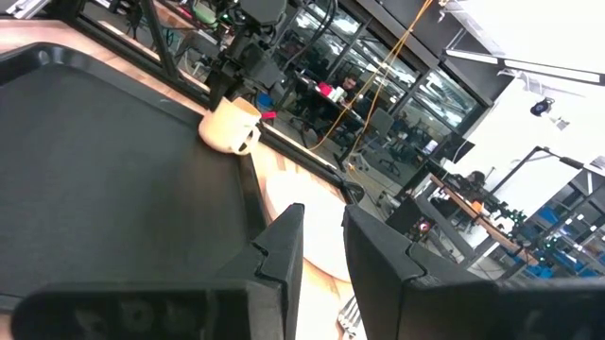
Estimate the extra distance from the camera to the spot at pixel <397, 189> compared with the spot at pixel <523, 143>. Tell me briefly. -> About 0.89 m.
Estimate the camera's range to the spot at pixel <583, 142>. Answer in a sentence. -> It's roughly 3.41 m from the lens.
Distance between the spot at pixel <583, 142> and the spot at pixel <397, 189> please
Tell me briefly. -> 2.22 m
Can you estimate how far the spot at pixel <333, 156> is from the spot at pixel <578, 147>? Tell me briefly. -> ~2.85 m
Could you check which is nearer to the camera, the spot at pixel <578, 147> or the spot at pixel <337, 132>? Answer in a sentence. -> The spot at pixel <578, 147> is in front.
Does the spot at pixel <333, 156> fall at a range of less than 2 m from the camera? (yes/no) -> No
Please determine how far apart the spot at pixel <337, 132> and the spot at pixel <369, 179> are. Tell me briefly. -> Around 0.86 m, point to point.
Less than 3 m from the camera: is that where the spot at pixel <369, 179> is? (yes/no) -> No
